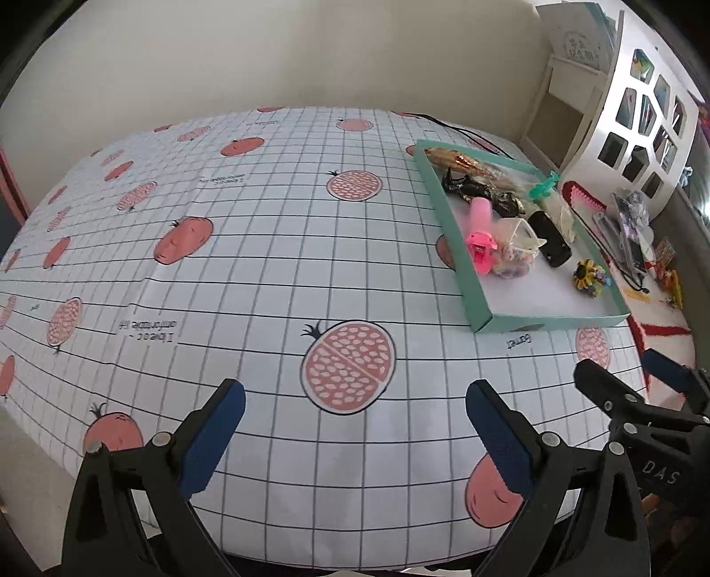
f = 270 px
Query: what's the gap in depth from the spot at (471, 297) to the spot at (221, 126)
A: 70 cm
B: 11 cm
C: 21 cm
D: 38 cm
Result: C
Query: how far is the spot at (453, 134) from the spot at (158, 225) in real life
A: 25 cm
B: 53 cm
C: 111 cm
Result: B
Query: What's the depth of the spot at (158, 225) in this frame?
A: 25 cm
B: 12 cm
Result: A
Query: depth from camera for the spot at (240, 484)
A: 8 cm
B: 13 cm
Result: B
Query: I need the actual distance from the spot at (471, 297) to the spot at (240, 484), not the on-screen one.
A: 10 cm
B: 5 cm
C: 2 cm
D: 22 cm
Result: D
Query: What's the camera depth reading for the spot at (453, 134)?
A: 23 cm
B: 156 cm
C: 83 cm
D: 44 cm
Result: D
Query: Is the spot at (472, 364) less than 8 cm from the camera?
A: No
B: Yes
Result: A
